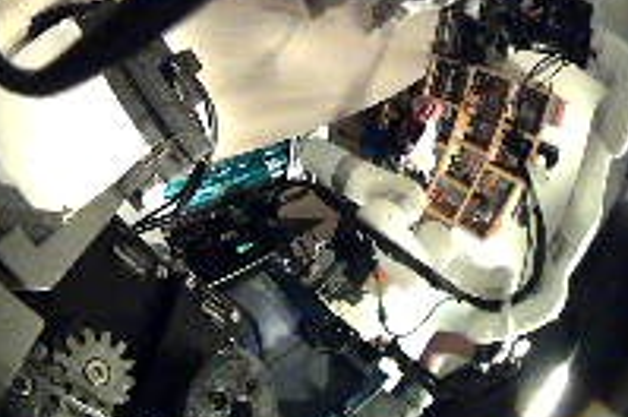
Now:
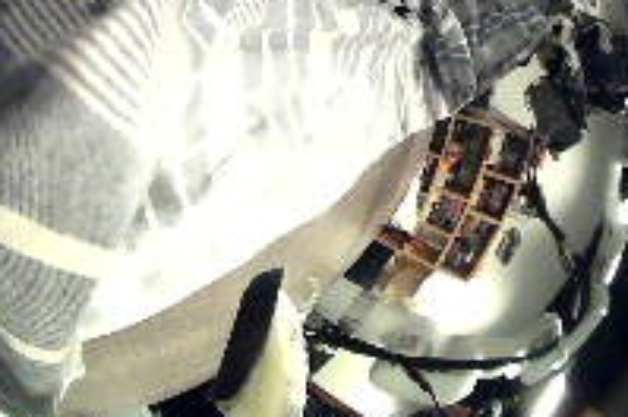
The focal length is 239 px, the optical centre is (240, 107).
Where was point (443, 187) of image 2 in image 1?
[462, 140]
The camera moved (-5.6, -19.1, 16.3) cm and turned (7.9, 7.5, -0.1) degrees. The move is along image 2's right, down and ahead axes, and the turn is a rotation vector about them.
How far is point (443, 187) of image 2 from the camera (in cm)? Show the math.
Match in image 1: (462, 140)
Lens distortion: too large to triangulate
Depth by eye ~ 165.6 cm
